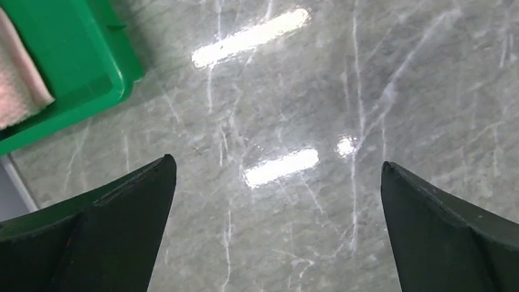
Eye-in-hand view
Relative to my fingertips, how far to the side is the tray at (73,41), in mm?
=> About 205 millimetres to the left, I think.
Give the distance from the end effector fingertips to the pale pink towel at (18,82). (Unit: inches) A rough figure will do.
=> Estimated at 12 inches.
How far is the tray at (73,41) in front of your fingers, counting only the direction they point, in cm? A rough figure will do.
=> Around 19 centimetres forward.
